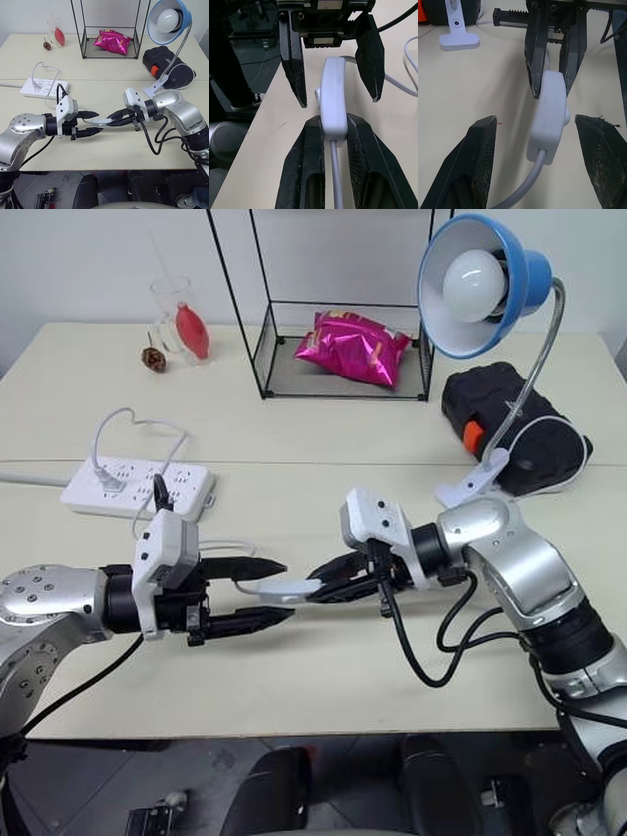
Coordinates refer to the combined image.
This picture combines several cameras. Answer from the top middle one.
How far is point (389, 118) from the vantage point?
0.735ft

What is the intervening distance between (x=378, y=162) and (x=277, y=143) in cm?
16.7

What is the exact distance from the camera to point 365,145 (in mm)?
67

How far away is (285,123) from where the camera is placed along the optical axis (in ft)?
0.758

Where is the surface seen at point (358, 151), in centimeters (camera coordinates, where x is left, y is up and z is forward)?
(-1.8, -1.8, 6.7)

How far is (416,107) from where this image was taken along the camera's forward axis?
23.3 centimetres

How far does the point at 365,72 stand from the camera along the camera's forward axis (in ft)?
0.448

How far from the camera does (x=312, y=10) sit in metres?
0.128

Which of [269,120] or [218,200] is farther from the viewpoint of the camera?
[269,120]

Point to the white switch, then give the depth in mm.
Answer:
[334,93], 93 mm

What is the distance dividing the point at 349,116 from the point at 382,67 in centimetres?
5.4

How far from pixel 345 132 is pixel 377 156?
0.022 m

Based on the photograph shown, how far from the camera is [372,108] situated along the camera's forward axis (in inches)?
9.27

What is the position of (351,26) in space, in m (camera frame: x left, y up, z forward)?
(-0.033, 0.067, 0.148)

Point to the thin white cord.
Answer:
(405, 89)

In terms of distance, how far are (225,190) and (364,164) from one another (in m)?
0.174

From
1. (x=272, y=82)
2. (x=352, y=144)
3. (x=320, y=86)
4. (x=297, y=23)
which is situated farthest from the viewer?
(x=272, y=82)

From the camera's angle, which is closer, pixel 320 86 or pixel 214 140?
pixel 320 86

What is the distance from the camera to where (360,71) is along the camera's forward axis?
148 mm
